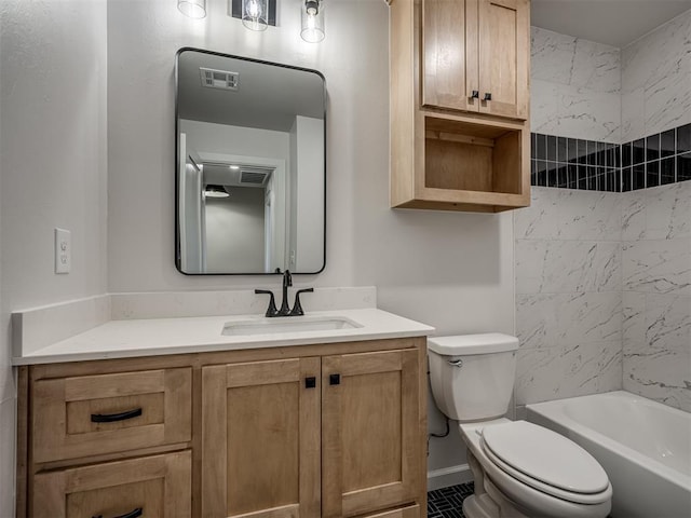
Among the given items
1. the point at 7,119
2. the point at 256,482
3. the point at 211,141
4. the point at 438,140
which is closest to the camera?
the point at 7,119

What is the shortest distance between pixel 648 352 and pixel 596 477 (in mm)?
1394

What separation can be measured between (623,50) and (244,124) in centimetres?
254

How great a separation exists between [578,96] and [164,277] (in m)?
2.61

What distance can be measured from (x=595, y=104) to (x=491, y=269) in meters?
1.34

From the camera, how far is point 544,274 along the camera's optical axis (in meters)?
2.14

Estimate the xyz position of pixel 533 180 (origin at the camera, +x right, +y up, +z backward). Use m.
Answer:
(1.12, 0.47, -2.11)

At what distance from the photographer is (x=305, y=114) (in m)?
1.70

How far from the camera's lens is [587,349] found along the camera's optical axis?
7.38 ft

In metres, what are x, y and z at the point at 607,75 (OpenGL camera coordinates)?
(1.72, 1.21, -2.33)

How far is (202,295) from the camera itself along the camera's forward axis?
154 centimetres

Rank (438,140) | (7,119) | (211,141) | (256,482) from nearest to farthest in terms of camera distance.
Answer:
(7,119), (256,482), (211,141), (438,140)

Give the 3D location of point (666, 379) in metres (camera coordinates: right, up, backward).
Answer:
(1.88, -0.70, -2.08)

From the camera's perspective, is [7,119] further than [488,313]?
No

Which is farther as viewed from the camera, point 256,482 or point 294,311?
point 294,311

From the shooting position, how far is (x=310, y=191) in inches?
66.9

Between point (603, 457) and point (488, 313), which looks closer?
point (603, 457)

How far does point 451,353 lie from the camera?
5.43 ft

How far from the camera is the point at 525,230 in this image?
2.10 m

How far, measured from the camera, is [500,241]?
80.0 inches

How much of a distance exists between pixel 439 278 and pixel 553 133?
119 centimetres

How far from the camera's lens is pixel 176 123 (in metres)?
1.53

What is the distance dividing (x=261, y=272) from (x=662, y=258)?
7.62 feet
